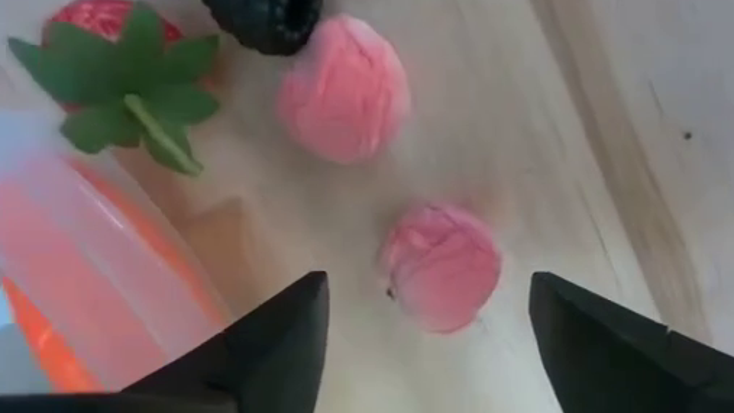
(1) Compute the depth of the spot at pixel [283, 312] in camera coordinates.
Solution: 0.083 m
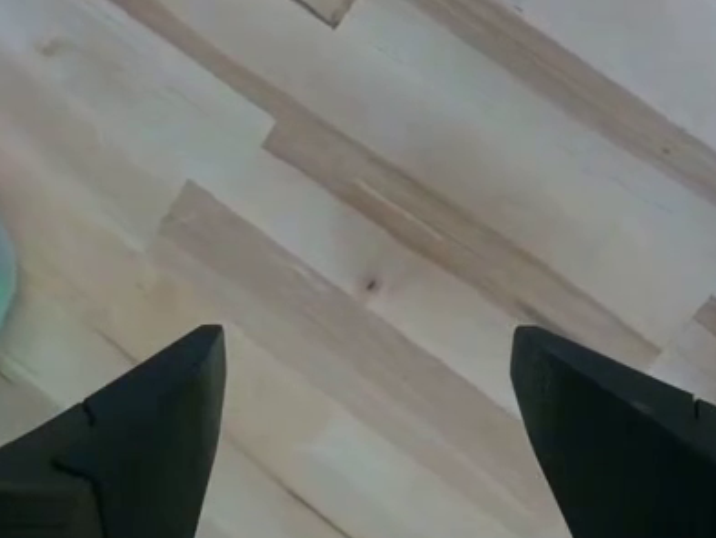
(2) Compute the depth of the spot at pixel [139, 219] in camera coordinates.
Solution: 0.267 m
